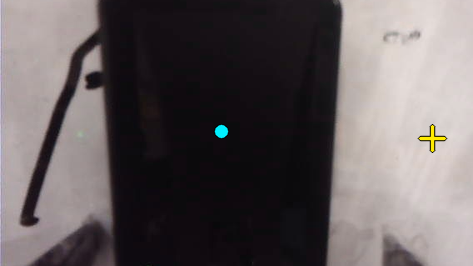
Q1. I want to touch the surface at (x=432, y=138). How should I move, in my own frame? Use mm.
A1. right: 60, up: 6, forward: 35

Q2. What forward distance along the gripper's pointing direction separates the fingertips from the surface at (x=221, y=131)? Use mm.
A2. 16

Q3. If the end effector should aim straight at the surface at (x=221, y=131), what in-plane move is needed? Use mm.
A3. left: 5, up: 22

